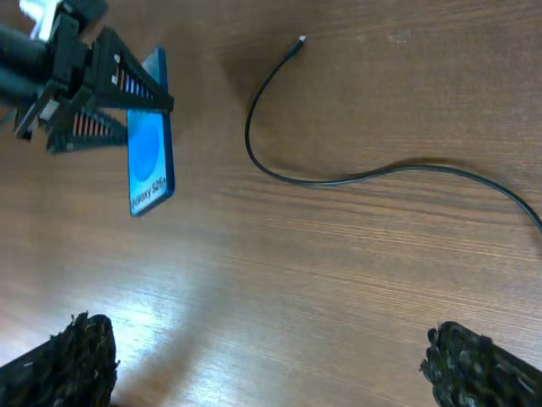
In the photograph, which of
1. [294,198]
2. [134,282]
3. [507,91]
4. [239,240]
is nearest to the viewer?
[507,91]

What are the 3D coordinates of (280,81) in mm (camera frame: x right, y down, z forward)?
(11, -134, 403)

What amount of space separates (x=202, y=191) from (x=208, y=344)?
7.29 inches

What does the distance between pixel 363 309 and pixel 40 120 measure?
330mm

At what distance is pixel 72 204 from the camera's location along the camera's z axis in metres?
0.574

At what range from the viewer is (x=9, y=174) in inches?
26.03

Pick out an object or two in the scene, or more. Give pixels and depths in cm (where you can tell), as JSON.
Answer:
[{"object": "phone", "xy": [149, 158], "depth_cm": 34.4}, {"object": "cable", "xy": [394, 171]}]

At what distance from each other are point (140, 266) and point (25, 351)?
32.0 centimetres

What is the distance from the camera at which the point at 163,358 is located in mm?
478

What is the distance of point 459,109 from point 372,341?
0.754 ft

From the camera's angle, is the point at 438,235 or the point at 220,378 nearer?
the point at 438,235

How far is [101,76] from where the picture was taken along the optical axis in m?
0.273

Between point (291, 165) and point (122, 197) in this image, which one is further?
point (122, 197)

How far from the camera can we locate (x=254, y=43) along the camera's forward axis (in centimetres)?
42.1

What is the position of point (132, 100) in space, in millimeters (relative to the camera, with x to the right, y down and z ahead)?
(-112, -84, 298)

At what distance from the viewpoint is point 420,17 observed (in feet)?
1.100

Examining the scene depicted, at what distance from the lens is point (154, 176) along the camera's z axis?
33.5cm

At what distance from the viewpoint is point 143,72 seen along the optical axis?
0.316 metres
